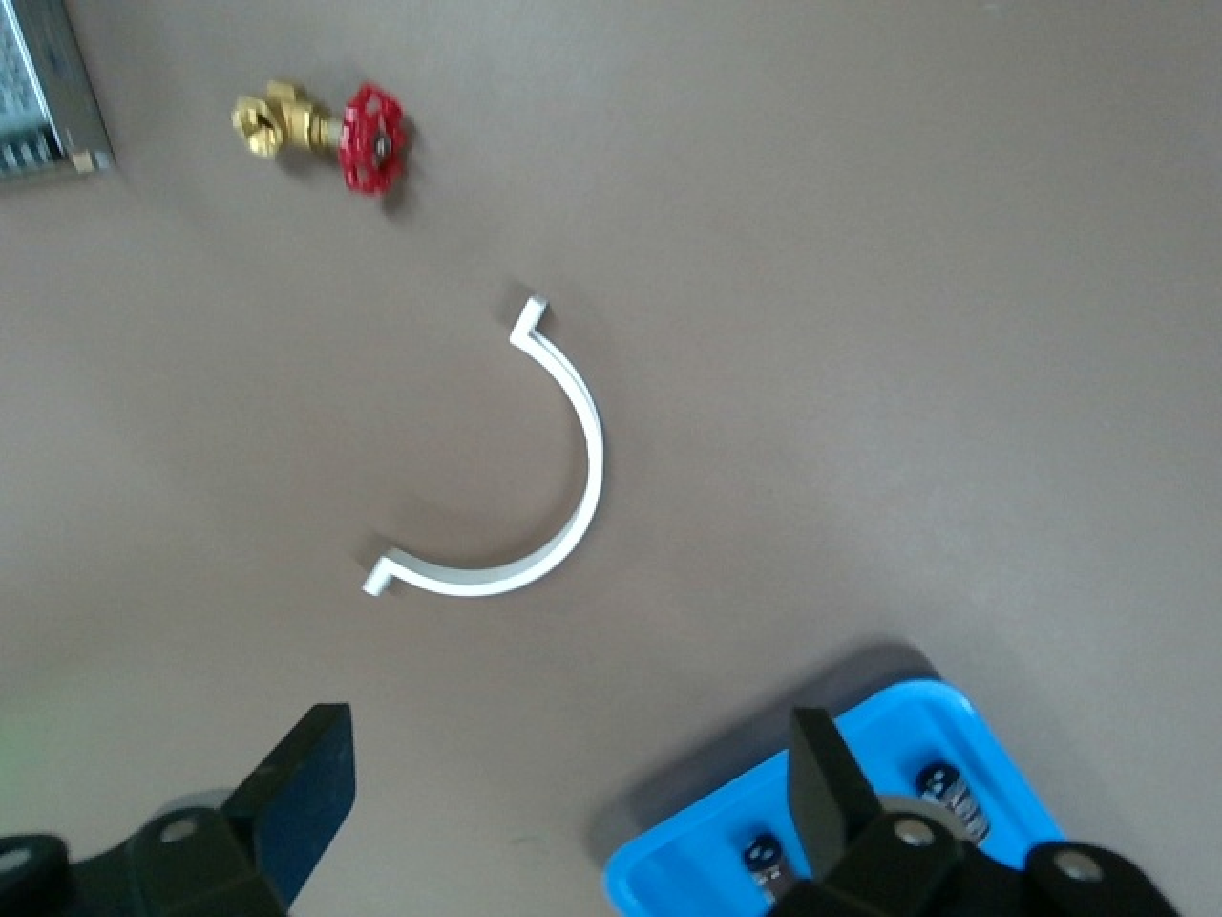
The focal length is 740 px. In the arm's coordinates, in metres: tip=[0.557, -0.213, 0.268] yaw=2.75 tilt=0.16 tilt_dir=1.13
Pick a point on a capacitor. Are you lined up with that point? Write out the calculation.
Capacitor: at (938, 784)
Spot straight below the gripper: (601, 466)
Error right in the picture ~ 0.208 m
Error up in the picture ~ -0.213 m
Picture right, in the arm's axes = (cos(yaw), sin(yaw)) = (cos(2.75), sin(2.75)) = (-0.924, 0.382)
Picture up, in the arm's axes = (-sin(yaw), cos(yaw)) = (-0.382, -0.924)
Move = error right * picture right + error up * picture up = 0.208 * (-0.924, 0.382) + (-0.213) * (-0.382, -0.924) = (-0.111, 0.276) m
New position = tip + move = (0.557, -0.213) + (-0.111, 0.276) = (0.446, 0.063) m
Distance to move = sqrt((-0.111)**2 + 0.276**2) = 0.297 m
Lined up (within 0.02 m)? 0.297 >= 0.02, so no
